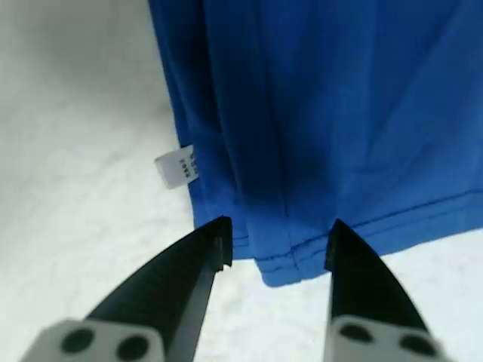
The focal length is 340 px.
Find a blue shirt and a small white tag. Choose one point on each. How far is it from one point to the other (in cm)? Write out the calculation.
Blue shirt: pixel (318, 112), depth: about 13.6 cm
Small white tag: pixel (174, 167), depth: about 14.4 cm
Gap across the image: about 6.3 cm
Depth gap = 14.4 - 13.6 = 0.8 cm
Distance = sqrt(gap across the image^2 + depth gap^2) = sqrt(6.3^2 + 0.8^2) = 6.4 cm
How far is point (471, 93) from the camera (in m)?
0.135
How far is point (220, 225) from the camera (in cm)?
13.1
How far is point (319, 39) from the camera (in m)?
0.125
